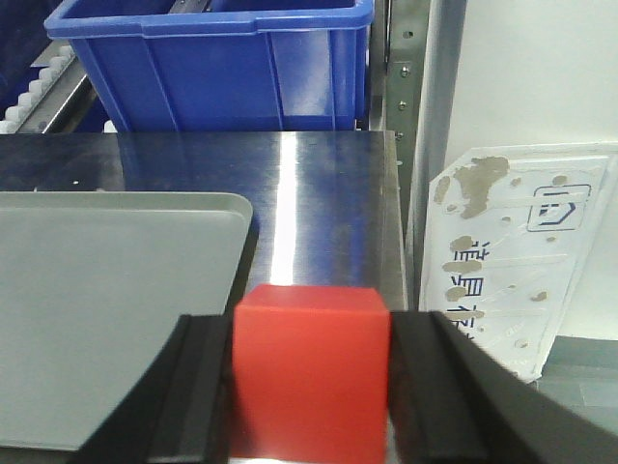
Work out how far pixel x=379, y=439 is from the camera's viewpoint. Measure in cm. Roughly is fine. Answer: 10
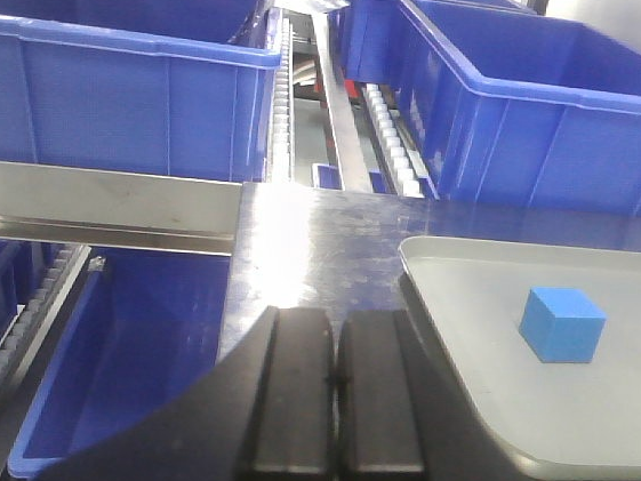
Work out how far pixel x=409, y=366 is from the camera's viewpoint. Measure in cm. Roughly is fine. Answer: 10
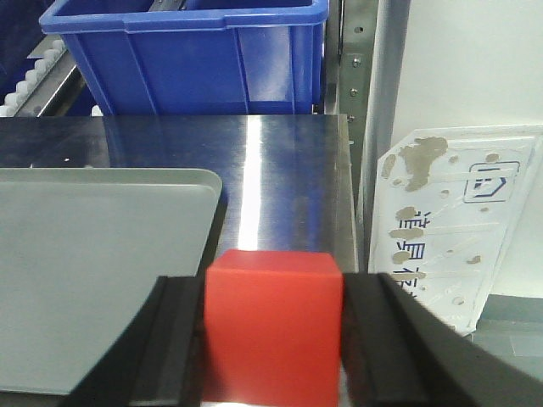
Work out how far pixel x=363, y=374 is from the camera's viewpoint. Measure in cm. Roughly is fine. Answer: 8
